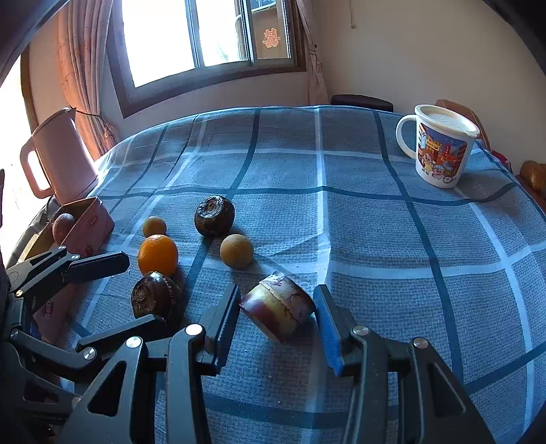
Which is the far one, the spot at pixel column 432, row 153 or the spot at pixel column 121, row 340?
The spot at pixel column 432, row 153

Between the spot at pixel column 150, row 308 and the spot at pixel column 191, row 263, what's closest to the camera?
The spot at pixel column 150, row 308

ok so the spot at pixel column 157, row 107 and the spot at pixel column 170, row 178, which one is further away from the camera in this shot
The spot at pixel column 157, row 107

